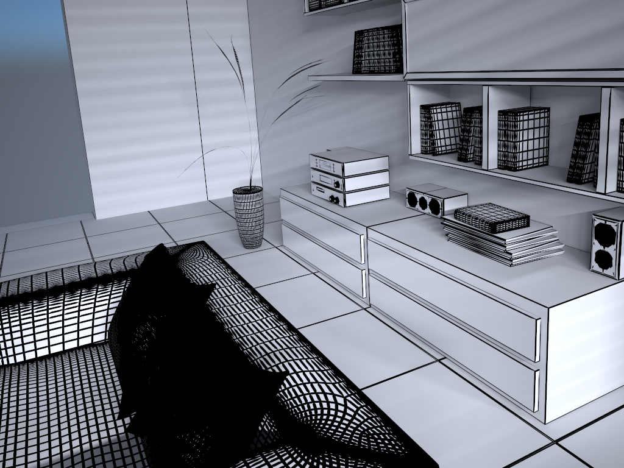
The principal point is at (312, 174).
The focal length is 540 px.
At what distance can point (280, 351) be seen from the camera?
1.45 meters

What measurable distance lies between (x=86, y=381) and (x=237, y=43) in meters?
4.05

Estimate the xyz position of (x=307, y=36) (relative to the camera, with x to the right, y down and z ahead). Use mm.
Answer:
(-36, -1102, 4287)

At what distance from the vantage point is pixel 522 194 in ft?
8.40

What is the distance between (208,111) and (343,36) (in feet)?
6.58

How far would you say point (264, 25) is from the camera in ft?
16.5

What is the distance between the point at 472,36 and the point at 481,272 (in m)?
0.99

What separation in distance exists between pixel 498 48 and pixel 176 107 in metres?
3.64

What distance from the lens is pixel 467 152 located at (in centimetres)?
252

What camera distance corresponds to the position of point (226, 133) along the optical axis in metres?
5.44

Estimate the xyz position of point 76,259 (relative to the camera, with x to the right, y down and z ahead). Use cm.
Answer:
(-174, 63, 396)

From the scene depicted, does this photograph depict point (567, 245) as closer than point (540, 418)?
No

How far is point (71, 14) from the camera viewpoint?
4643 millimetres

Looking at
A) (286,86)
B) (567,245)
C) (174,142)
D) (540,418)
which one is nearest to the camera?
(540,418)

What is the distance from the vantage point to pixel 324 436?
1.13m

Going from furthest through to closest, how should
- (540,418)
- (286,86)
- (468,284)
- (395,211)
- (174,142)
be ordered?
(174,142)
(286,86)
(395,211)
(468,284)
(540,418)

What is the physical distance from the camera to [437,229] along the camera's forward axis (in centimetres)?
270

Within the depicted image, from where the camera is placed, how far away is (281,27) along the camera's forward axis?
15.4 ft

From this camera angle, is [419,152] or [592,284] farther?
[419,152]

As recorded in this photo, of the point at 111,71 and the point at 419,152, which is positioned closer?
the point at 419,152

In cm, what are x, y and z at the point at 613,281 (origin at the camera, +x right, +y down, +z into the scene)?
(112, 40, 199)

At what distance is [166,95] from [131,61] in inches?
17.1

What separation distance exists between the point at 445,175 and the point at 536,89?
801 mm
